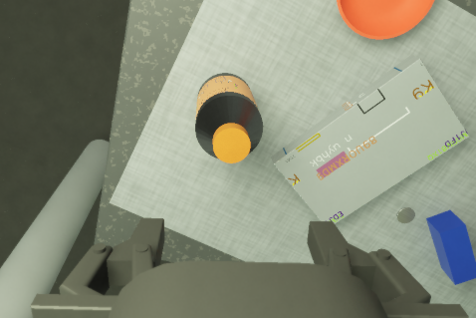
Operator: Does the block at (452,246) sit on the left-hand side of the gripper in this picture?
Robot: No
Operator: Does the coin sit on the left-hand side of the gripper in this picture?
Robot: No
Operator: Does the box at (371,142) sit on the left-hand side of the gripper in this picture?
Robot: No
